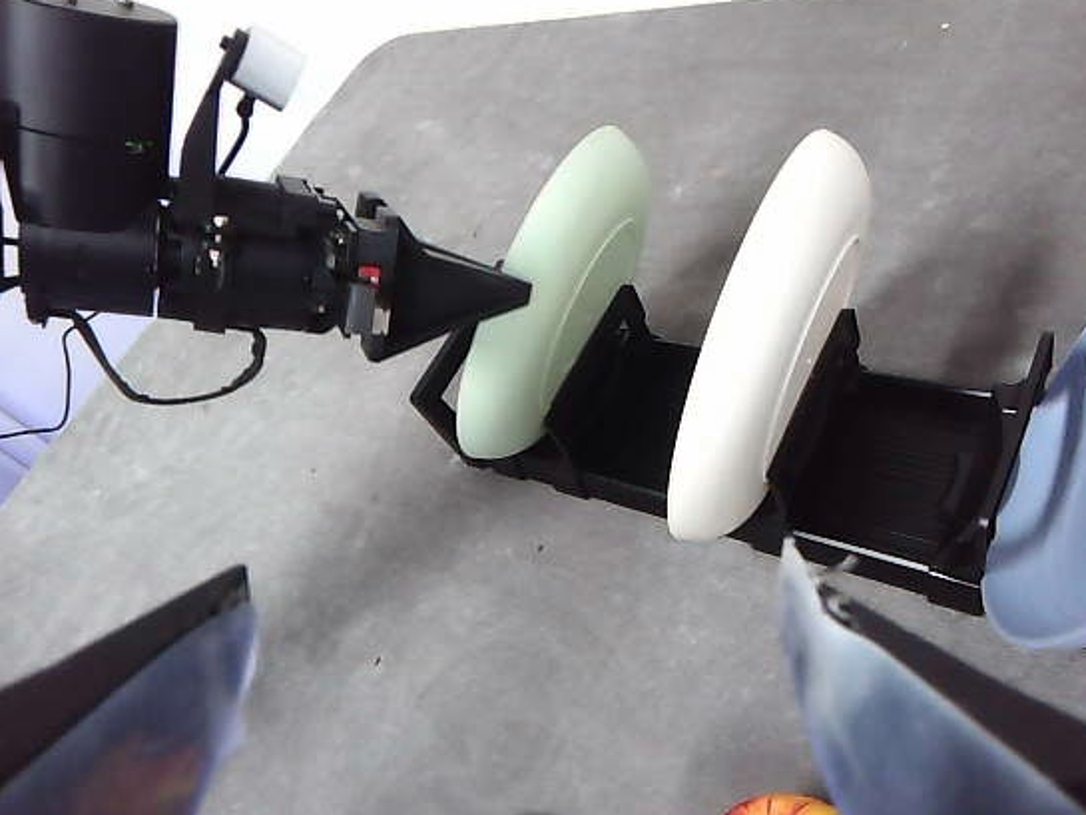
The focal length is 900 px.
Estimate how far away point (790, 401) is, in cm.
40.3
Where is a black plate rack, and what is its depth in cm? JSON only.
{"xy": [867, 481], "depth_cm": 47.3}
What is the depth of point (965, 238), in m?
0.540
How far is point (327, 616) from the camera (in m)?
0.587
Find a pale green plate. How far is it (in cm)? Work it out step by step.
Location: (558, 291)
Edge pixels: (462, 450), (635, 147)
Size in the image = sqrt((635 - 462)**2 + (450 - 147)**2) = 349 px
Actual size ~ 18.1 cm
Distance = focal length * actual size / size in the image = 900 * 18.1 / 349 = 46.7 cm
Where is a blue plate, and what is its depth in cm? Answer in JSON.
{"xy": [1067, 521], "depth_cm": 40.4}
